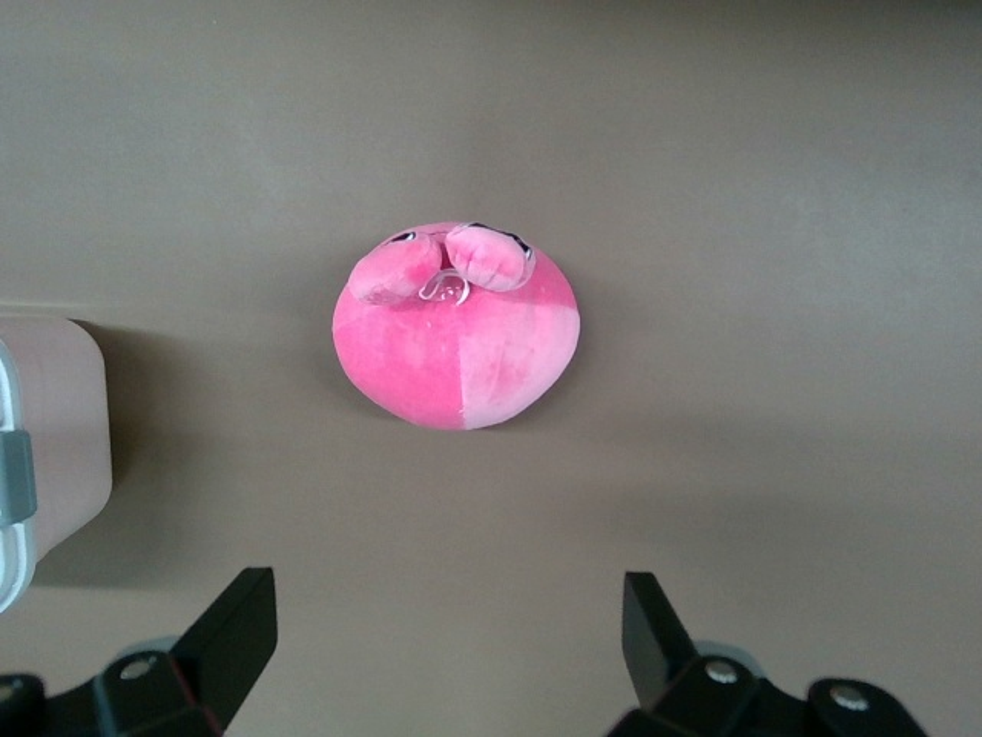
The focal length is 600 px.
Q: A point one quarter of the way from the toy toward the lid lies on which side of the toy, right or left?
A: left
Q: To move the lid farther from the middle of the picture, which way would it have to go, left or right?
A: left
Q: After a quarter turn clockwise of the image, which of the lid or the toy lies closer to the left edge?
A: the lid
